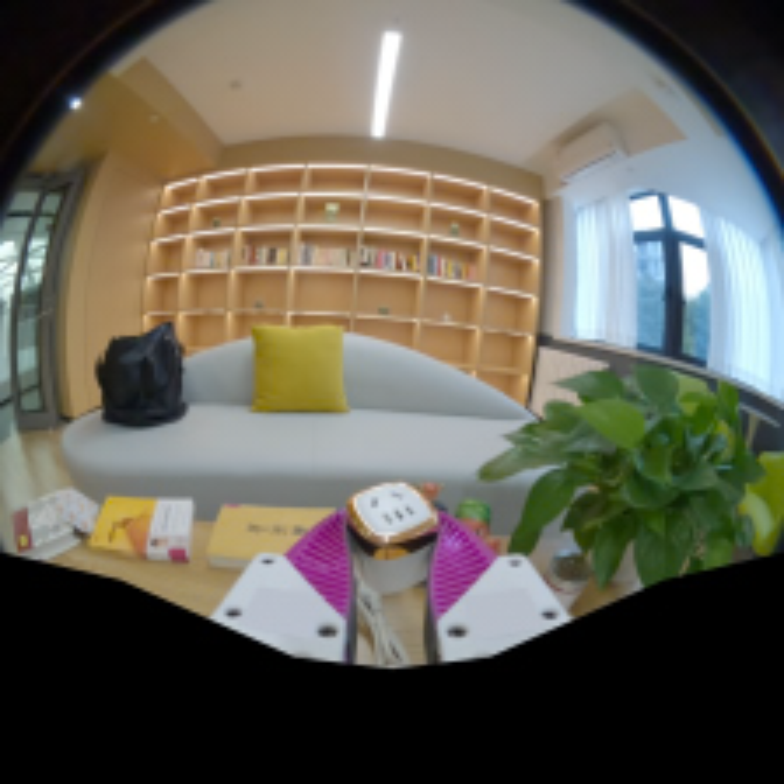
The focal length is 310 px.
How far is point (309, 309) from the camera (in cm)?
255.1
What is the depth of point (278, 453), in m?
0.819
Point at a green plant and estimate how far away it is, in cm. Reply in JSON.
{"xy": [642, 463], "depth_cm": 22.5}
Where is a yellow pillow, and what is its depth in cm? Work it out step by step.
Location: (299, 369)
Opposite edges: (253, 369), (341, 369)
Size in the image = 341 − 253 = 88 px
Real size ≈ 36.3 cm
Distance from the camera = focal length × real size / size in the image = 310 × 36.3 / 88 = 127.9 cm
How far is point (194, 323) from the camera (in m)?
2.411
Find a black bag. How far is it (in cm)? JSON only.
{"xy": [141, 379], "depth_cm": 75.1}
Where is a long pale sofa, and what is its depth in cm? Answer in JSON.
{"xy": [299, 446], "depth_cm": 87.8}
